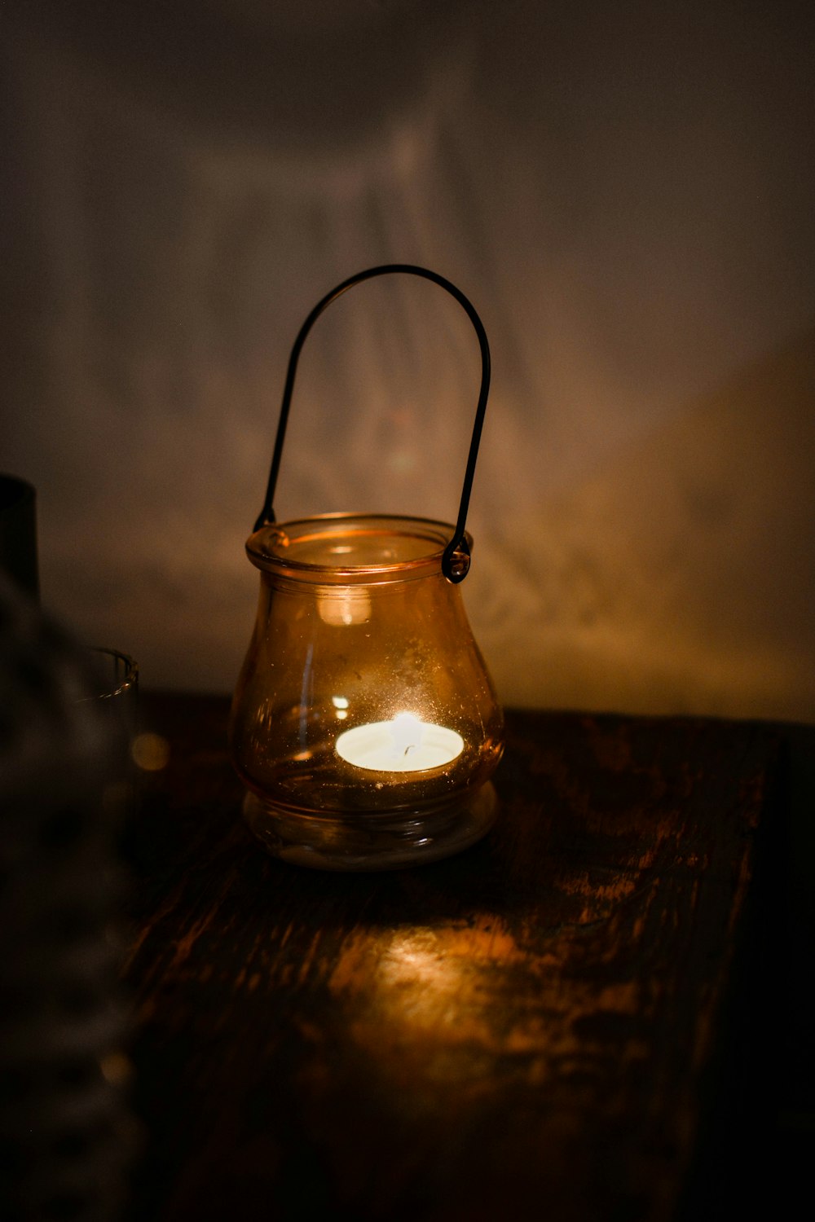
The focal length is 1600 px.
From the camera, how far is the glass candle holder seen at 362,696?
470 millimeters

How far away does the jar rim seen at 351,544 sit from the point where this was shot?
503 millimeters

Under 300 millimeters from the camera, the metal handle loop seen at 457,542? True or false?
false

